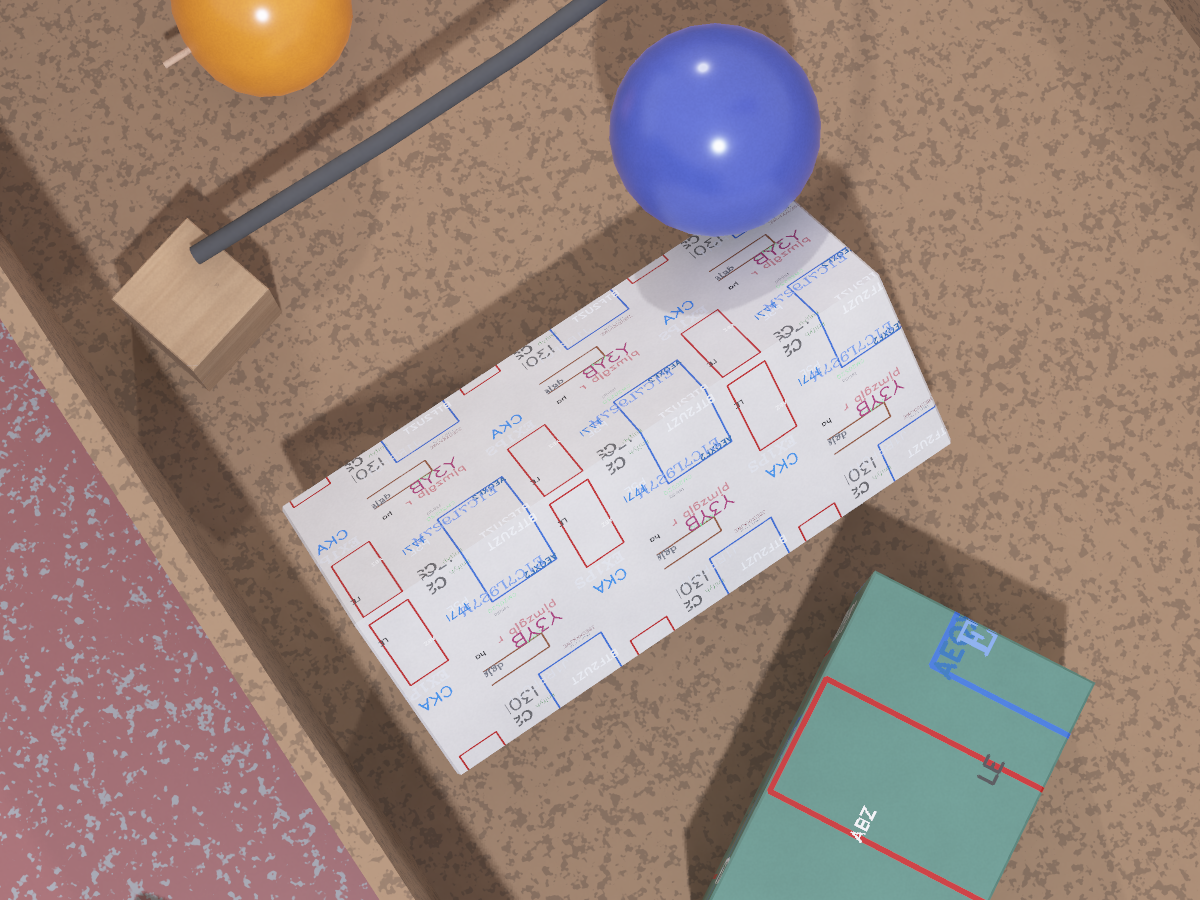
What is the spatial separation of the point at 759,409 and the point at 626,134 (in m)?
0.094

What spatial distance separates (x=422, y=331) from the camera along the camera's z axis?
2.944 feet

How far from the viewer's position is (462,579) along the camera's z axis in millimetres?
786

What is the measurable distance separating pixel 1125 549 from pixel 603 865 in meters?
0.207

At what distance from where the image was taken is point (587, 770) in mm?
872

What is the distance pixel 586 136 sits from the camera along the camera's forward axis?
0.909 meters

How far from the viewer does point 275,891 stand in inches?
34.19

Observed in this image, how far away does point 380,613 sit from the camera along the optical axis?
78.0 cm

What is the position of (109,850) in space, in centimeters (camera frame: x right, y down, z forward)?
(-16.4, 13.4, 87.1)

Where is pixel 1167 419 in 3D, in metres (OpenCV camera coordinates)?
(0.194, -0.010, 0.892)

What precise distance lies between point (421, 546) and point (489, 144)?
18.1 cm

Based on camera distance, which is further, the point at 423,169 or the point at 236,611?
the point at 423,169

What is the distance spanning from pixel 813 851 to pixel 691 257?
192 millimetres

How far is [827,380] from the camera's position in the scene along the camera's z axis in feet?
2.650

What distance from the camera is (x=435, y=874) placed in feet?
2.842

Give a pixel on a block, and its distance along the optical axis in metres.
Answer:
(197, 306), 0.861 metres

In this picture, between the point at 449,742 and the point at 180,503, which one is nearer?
the point at 449,742
